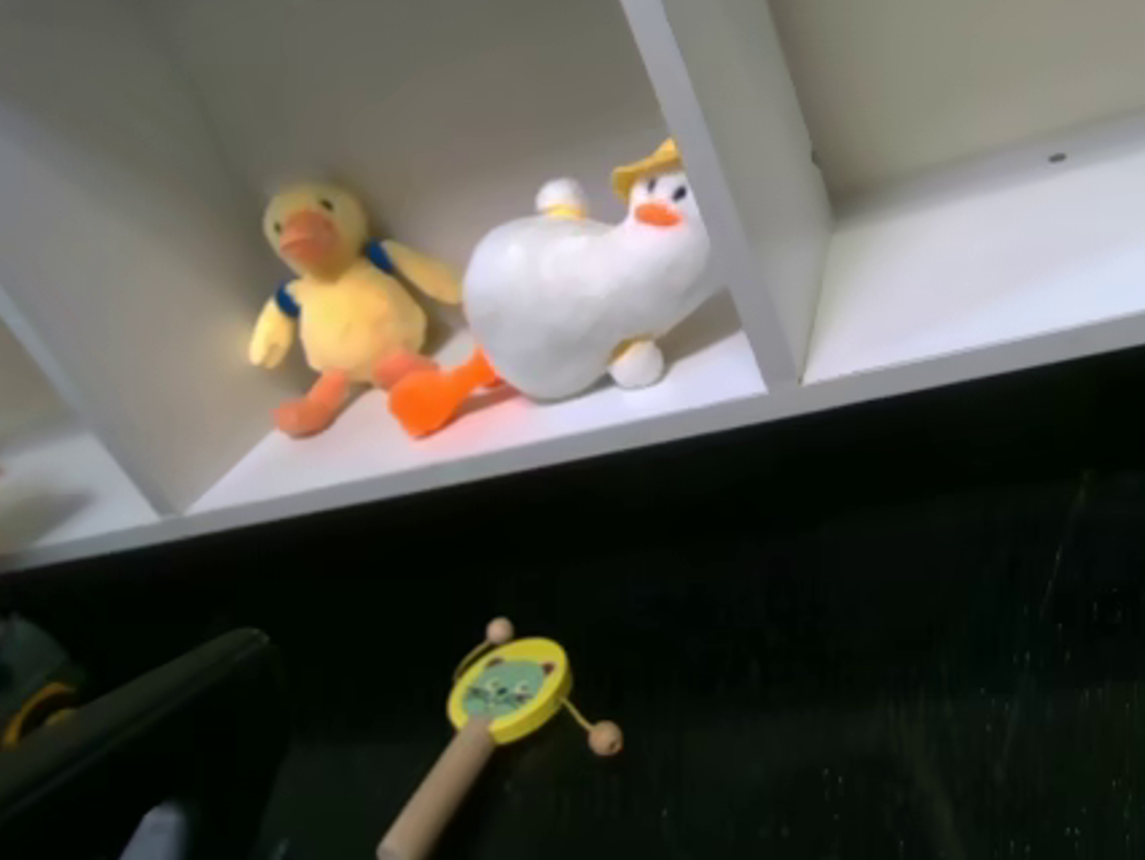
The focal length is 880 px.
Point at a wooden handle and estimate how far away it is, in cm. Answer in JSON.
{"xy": [426, 815], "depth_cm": 30.4}
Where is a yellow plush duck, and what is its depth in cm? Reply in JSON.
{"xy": [348, 305], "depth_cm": 45.9}
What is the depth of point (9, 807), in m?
0.067
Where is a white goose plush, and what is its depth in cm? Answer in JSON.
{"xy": [581, 286], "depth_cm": 34.3}
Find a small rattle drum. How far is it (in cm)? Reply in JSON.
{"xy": [514, 673], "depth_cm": 36.2}
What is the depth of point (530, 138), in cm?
47.3
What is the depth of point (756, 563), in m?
0.383
